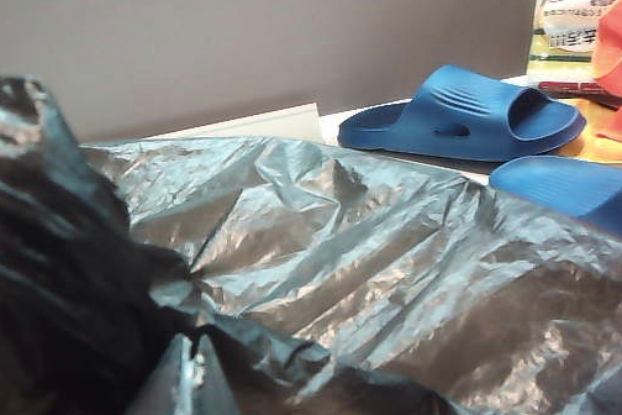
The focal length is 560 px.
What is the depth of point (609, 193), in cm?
42.9
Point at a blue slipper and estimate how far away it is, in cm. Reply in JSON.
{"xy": [468, 115], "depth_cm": 55.2}
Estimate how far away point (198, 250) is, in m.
0.205
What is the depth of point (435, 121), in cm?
58.1
